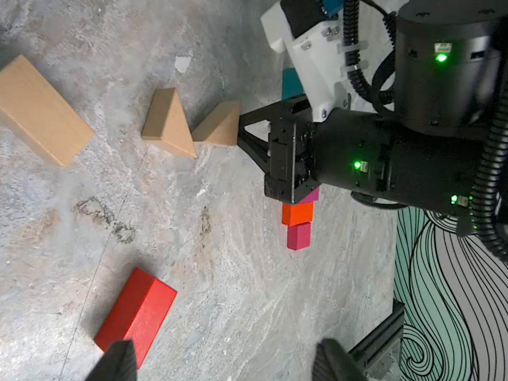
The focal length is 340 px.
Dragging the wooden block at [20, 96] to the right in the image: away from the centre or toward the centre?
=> toward the centre
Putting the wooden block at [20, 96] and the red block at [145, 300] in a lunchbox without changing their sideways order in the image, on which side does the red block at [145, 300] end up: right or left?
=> right
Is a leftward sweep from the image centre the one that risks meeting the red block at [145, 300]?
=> yes
